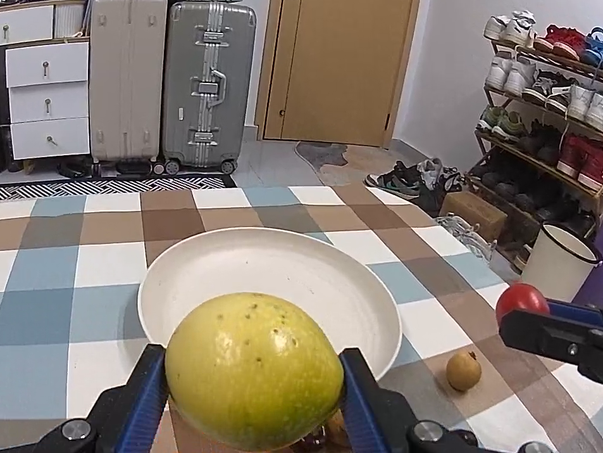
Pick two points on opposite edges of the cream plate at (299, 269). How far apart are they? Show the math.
Actual size: about 22.8 cm
Edges: (146, 275), (398, 315)
Size in pixels = sqrt((398 - 146)^2 + (315 - 275)^2) = 255 px
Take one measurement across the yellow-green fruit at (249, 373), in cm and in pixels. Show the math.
Actual size: about 4.5 cm
Edges: (196, 427), (308, 315)
Size in pixels = sqrt((308 - 196)^2 + (427 - 315)^2) = 158 px
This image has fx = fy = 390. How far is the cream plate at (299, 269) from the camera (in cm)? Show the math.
Distance = focal length * actual size / size in pixels = 390 * 22.8 / 255 = 34.9 cm
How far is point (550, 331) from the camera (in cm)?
15.5
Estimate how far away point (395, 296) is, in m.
0.40
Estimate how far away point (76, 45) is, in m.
1.36
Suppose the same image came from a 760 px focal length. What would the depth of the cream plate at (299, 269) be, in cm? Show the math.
Distance = focal length * actual size / size in pixels = 760 * 22.8 / 255 = 68.0 cm
